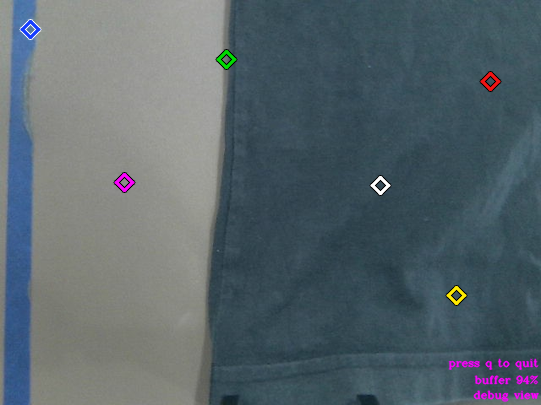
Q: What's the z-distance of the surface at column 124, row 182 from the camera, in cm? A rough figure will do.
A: Estimated at 18 cm.
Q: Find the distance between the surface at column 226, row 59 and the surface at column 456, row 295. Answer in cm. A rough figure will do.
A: My estimate is 17 cm.
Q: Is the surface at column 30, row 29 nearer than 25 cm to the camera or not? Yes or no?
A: Yes
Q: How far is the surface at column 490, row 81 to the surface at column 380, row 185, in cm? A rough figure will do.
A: Roughly 9 cm in a straight line.
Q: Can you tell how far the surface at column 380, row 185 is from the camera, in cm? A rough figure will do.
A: Looks like 20 cm.
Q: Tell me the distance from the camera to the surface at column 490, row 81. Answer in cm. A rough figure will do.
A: Approximately 22 cm.
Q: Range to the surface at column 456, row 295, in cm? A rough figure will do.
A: Depth: 20 cm.
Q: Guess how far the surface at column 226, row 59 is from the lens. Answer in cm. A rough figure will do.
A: Approximately 19 cm.
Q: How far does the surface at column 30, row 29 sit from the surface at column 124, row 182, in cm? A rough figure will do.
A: 8 cm
